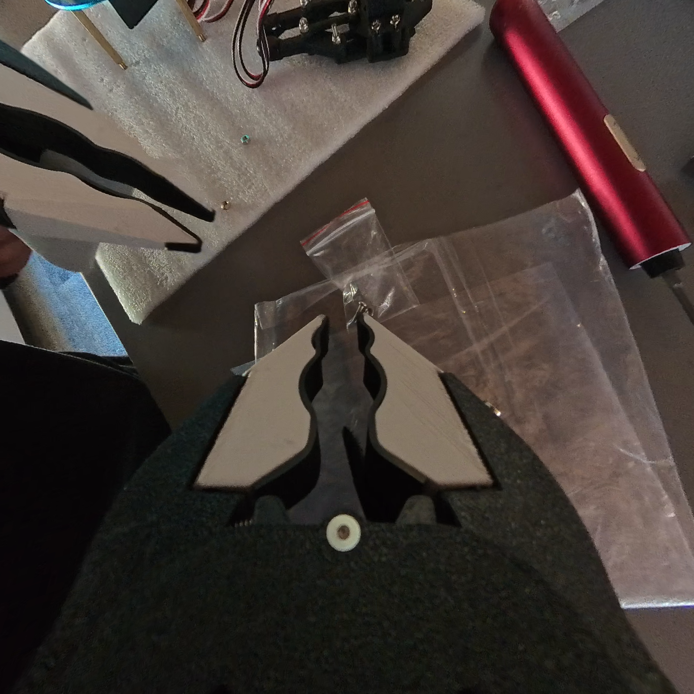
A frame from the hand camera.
1. What's the distance to point 201,464 from the camera position? Report lengths in inches.
2.7 inches
2. Along the viewing direction, how far away is point 66,49? Report lengths in inches.
9.8 inches
3. The red strip at 335,222 vs point 258,234: is the first one farther from the camera? (yes/no)
No
4. What is the distance between the camera and point 477,326? Report lengths in inches.
5.6 inches
